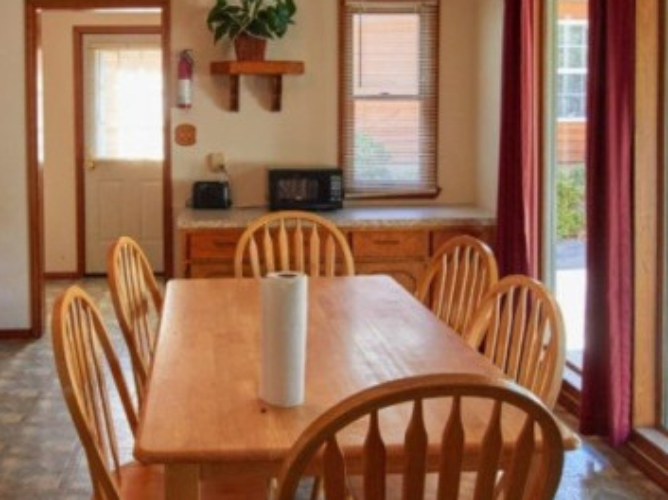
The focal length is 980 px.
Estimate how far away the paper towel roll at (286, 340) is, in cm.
193.7
